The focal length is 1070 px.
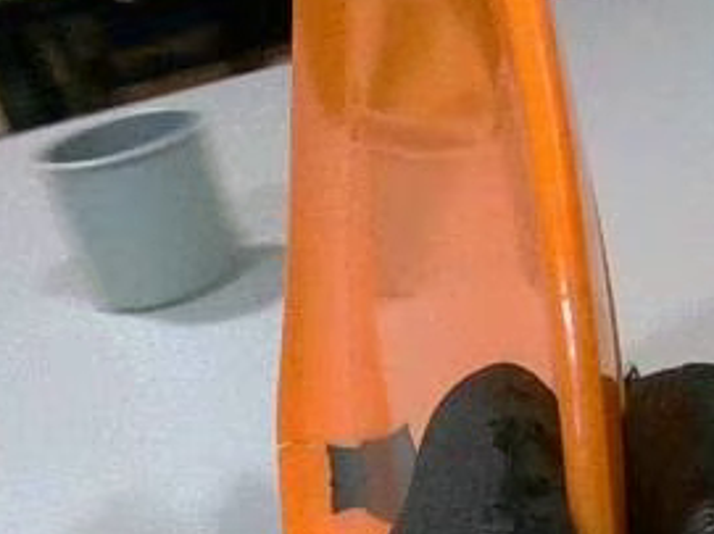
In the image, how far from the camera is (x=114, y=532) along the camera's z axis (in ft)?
1.204

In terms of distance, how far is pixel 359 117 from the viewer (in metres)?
0.194

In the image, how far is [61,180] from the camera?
1.670 ft

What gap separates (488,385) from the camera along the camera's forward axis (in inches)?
3.24

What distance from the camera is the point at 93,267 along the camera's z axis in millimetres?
525

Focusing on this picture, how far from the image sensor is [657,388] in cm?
8.3

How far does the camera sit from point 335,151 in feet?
0.674
